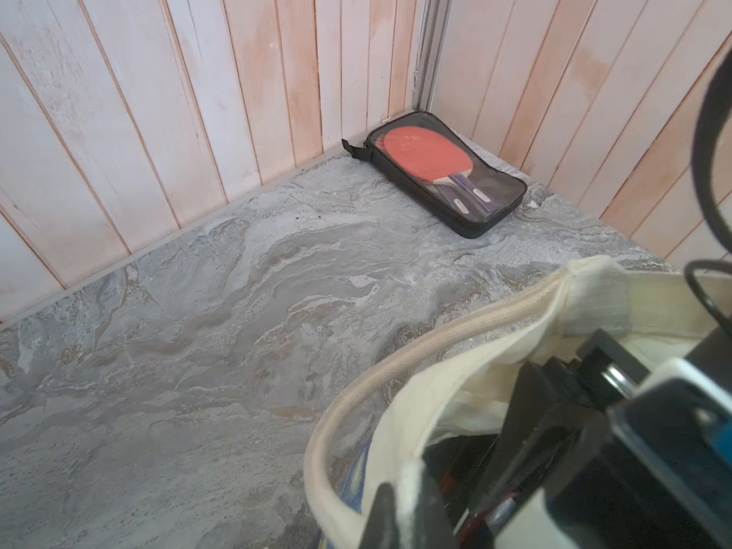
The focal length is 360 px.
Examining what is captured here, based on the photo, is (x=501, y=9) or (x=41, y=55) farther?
(x=501, y=9)

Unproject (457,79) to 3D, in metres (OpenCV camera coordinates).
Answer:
(0.184, -0.360, 0.718)

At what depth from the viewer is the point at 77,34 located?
1.223 feet

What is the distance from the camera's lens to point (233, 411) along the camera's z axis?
1.245 ft

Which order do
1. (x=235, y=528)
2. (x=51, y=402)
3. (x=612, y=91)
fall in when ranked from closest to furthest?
(x=235, y=528) → (x=51, y=402) → (x=612, y=91)

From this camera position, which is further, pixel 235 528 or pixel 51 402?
pixel 51 402

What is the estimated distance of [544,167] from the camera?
0.69 m

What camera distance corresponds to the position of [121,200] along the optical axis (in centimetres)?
47.2

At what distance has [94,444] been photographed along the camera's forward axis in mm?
359

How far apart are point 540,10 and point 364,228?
435 millimetres

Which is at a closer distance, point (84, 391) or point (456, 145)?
point (84, 391)

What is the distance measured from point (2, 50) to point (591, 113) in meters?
0.73

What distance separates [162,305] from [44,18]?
0.26 metres

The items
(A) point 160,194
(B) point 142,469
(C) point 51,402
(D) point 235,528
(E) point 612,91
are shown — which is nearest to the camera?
(D) point 235,528

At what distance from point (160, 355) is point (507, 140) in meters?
0.67

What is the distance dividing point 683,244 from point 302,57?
2.286 feet

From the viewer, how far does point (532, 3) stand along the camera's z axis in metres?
0.57

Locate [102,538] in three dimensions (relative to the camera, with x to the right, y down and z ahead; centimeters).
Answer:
(-21.3, 20.3, 31.7)

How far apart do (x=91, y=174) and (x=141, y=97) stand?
9.6 cm

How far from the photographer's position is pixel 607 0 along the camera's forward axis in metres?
0.50

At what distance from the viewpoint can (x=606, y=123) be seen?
58.1 cm

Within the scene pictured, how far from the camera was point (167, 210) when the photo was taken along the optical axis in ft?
1.70

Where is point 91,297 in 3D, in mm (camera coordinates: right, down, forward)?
(-305, 25, 449)
